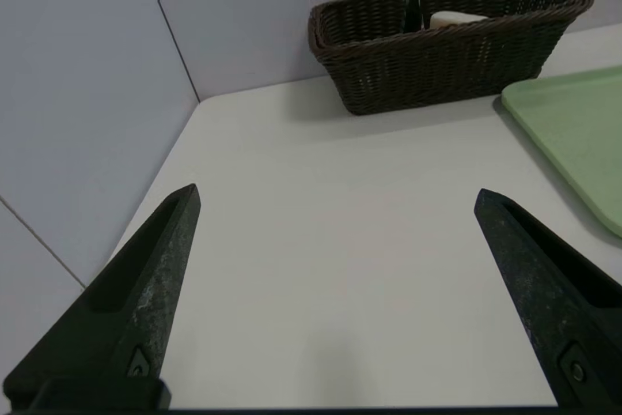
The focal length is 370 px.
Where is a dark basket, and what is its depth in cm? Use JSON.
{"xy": [431, 63], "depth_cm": 41.1}
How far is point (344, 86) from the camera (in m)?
0.442
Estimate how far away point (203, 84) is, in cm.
62.7
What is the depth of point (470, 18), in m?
0.477
